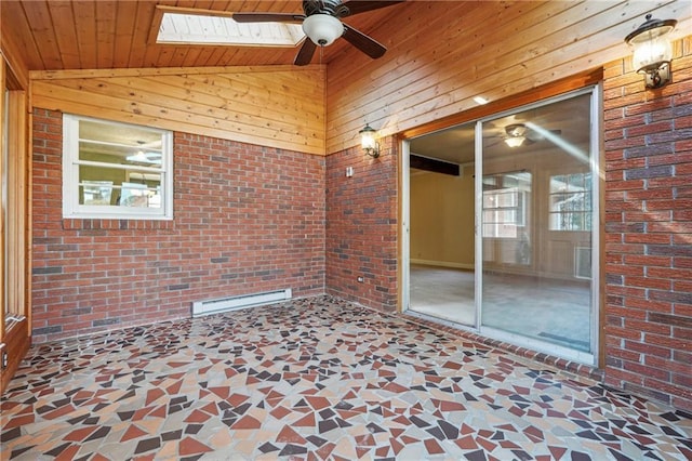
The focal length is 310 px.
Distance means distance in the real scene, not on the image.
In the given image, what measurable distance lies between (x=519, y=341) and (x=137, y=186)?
4459 millimetres

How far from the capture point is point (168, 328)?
3508 mm

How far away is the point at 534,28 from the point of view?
108 inches

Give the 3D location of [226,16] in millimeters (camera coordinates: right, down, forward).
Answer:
(-1127, -2014, 2938)

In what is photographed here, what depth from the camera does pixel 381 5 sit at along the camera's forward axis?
2.28m

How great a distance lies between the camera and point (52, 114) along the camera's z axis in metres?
3.14

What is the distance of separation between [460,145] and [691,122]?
3.74 m

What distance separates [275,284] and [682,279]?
13.9 ft

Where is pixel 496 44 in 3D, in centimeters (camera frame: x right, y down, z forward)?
(145, -179, 300)

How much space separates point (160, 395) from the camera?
6.98ft

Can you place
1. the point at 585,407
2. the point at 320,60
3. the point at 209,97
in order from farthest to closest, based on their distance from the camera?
the point at 320,60 > the point at 209,97 > the point at 585,407

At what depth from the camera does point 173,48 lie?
11.0 ft

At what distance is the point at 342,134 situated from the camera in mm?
4875

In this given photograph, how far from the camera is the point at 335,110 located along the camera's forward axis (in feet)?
16.4

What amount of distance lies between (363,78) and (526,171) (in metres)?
2.59

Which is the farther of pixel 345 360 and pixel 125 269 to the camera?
pixel 125 269

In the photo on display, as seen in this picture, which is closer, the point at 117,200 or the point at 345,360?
the point at 345,360

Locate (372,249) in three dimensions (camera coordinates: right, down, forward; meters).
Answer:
(0.37, 0.26, 4.33)

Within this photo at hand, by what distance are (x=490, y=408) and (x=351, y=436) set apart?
0.93 m

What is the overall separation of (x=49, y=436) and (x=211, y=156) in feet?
10.5

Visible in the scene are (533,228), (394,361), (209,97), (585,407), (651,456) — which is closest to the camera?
(651,456)

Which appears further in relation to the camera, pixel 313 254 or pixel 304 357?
pixel 313 254

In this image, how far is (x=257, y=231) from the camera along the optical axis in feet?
14.9
